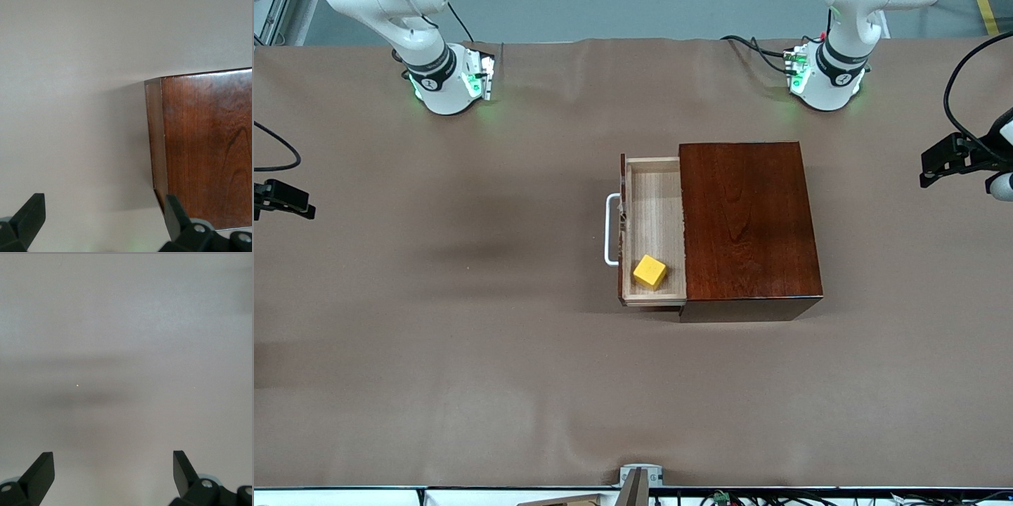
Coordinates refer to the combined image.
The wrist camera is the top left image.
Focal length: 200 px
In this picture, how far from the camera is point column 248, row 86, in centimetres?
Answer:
39.8 centimetres
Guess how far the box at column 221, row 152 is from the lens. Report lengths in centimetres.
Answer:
41.9 centimetres
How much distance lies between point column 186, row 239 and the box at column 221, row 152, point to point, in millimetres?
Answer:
361 millimetres
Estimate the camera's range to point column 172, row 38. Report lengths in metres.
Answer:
0.575 metres
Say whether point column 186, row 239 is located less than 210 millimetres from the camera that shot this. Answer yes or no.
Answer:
Yes
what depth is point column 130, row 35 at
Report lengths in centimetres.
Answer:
56.8 centimetres
